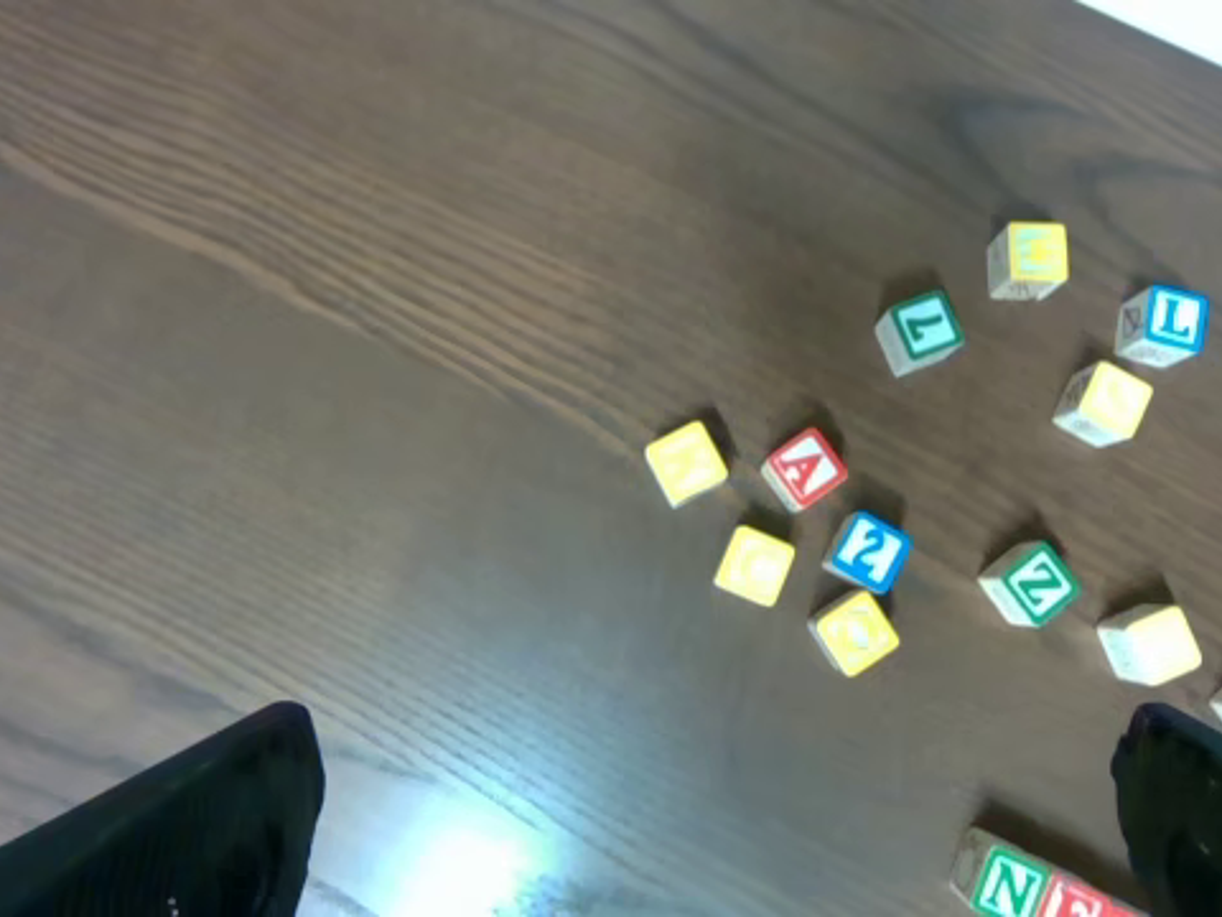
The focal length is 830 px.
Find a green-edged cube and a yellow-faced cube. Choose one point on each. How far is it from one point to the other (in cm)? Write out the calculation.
Green-edged cube: pixel (917, 332), depth ≈ 40.8 cm
Yellow-faced cube: pixel (854, 632), depth ≈ 38.5 cm
Gap across the image ≈ 14.7 cm
Depth gap = 40.8 − 38.5 = 2.3 cm
Total distance = √(gap across the image² + depth gap²) = √(14.7² + 2.3²) = 14.9 cm
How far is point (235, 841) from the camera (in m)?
0.080
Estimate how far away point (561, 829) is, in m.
0.394
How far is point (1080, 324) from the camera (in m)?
0.445
